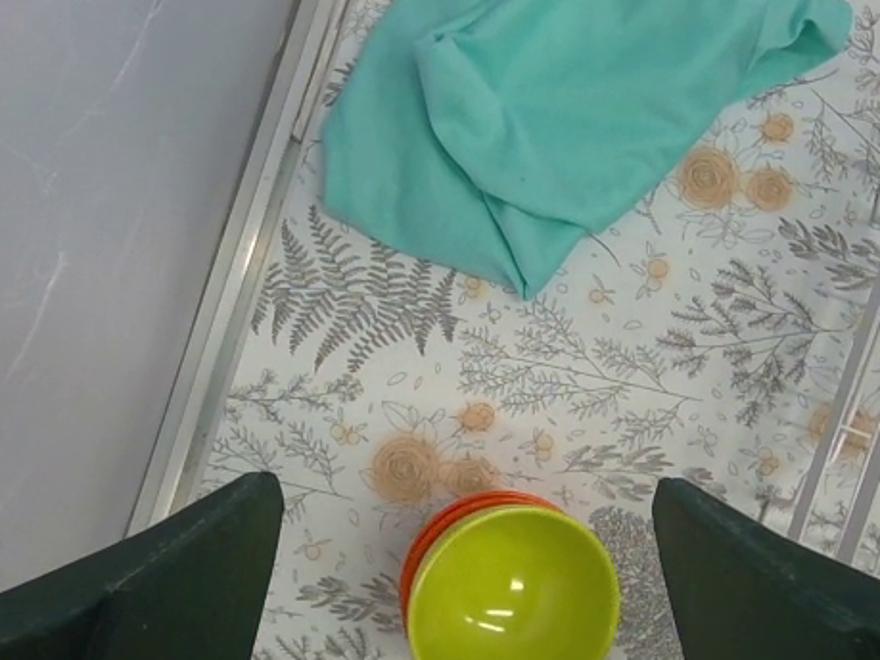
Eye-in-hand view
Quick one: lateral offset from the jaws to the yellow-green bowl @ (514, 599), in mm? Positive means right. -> 24
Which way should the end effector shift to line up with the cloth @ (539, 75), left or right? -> right
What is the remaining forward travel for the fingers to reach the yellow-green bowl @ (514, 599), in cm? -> 10.0
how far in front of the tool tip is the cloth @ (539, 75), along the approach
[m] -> 0.356
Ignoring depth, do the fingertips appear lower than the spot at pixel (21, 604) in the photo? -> no
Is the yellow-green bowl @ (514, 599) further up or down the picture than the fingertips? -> down
